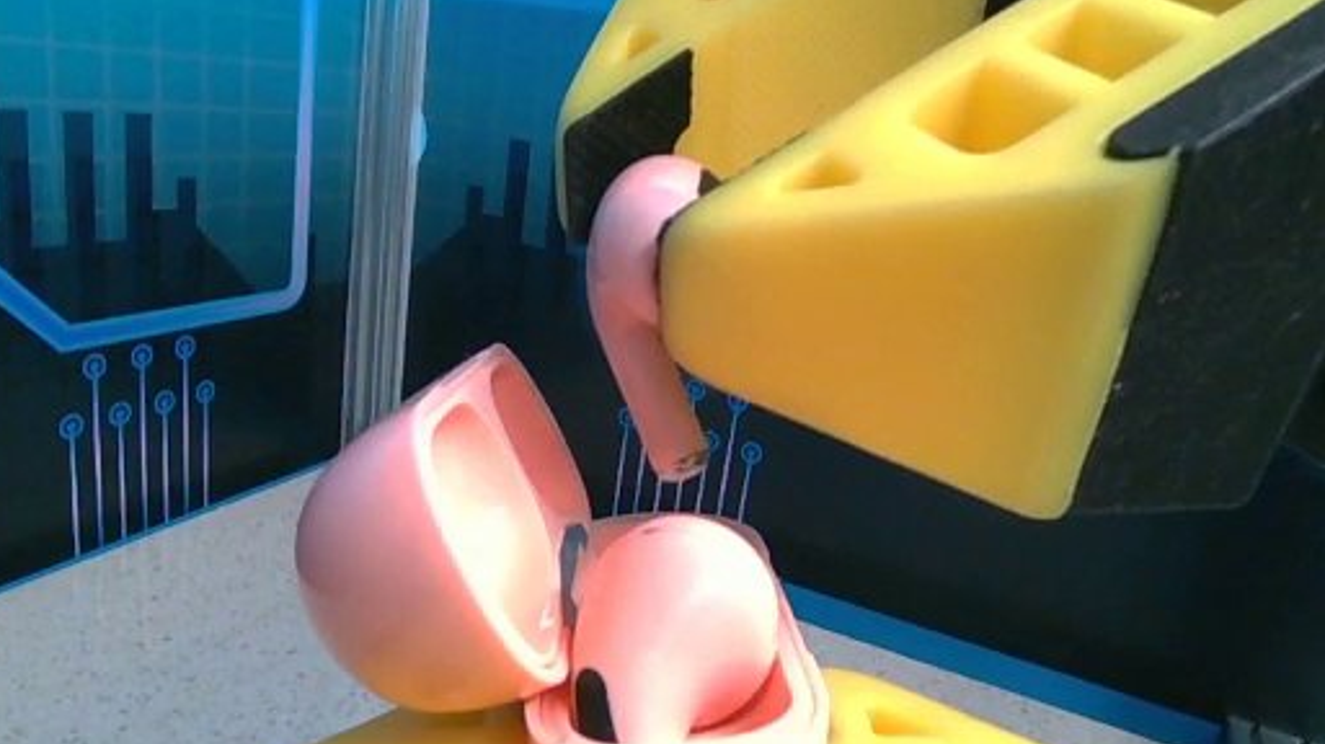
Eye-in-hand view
In the camera's view, which way would the lid need to slide to line up with the pink earbud seen at (677, 618): left or right?
[A] right [B] left
Answer: [A] right
Is a leftward move in the image the correct choice for getting from the lid to the pink earbud seen at (677, 618)?
[A] no [B] yes
Answer: [A] no
